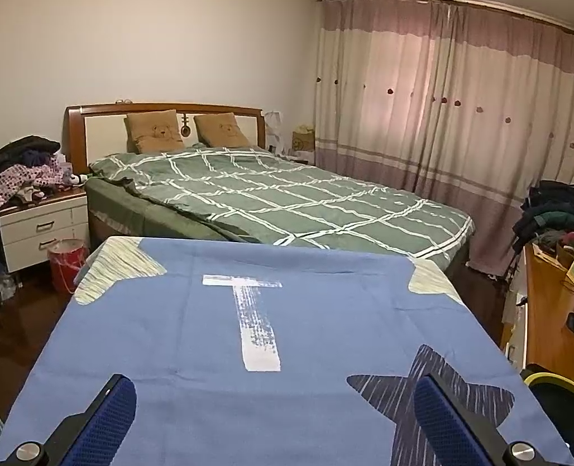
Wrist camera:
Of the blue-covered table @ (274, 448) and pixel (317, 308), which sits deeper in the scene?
I think pixel (317, 308).

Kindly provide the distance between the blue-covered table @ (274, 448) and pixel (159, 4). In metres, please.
My estimate is 2.98 meters.

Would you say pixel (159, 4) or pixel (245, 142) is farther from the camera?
Pixel (245, 142).

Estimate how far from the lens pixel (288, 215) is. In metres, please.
I'd estimate 1.54 meters.

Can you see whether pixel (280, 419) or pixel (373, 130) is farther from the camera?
Pixel (373, 130) lies farther out.

